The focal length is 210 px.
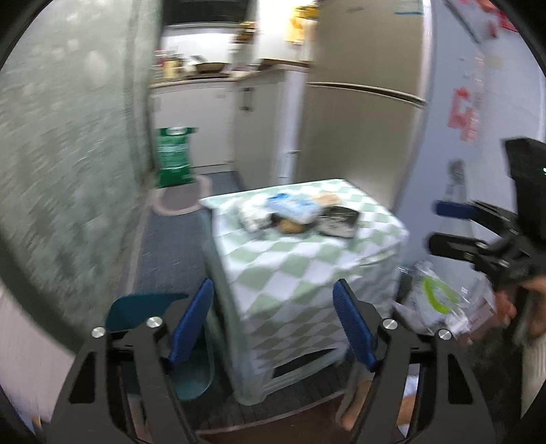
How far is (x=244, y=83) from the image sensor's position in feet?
3.20

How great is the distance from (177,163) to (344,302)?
4.713 ft

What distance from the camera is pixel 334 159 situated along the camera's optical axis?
49.6 centimetres

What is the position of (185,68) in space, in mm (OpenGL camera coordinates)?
(-658, 1210, -1171)

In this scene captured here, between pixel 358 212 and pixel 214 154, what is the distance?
1388 millimetres

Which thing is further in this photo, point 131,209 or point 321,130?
point 131,209

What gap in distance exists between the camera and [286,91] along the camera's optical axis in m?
0.57

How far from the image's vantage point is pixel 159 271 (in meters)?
0.76

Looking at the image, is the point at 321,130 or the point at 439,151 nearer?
the point at 439,151

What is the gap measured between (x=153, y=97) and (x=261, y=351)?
5.014 ft

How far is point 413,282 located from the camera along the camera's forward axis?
1.713 feet

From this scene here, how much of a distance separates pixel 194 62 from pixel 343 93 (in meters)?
1.65

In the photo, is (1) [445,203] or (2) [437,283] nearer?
(1) [445,203]

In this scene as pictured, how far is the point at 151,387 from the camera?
0.147 feet

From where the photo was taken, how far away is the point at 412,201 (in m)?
0.38

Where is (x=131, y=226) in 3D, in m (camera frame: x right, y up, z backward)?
(-0.620, -0.003, -0.786)

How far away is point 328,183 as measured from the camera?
0.43 meters

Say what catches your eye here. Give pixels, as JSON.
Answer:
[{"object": "clear plastic bag", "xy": [440, 301]}]
